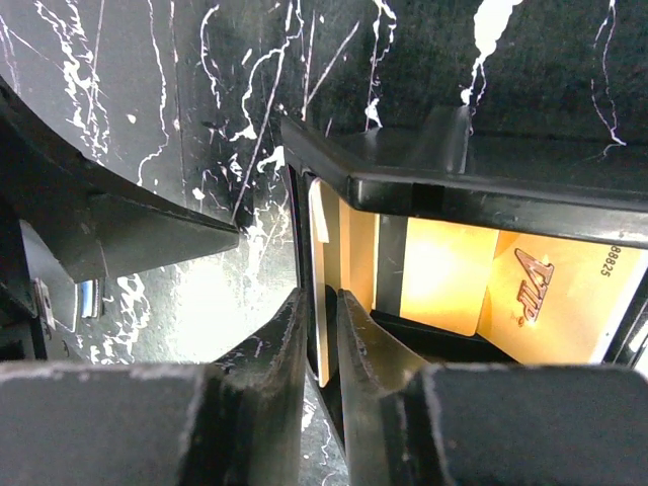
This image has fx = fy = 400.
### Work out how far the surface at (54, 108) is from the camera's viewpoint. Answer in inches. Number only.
8.3

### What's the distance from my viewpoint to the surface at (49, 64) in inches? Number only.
7.7

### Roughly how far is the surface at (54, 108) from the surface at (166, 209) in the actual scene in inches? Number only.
4.2

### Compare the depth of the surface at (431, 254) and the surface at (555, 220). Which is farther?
surface at (431, 254)

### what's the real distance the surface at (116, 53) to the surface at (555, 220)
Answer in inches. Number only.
7.7

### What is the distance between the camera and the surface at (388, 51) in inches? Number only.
5.7

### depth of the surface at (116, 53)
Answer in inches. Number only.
7.1

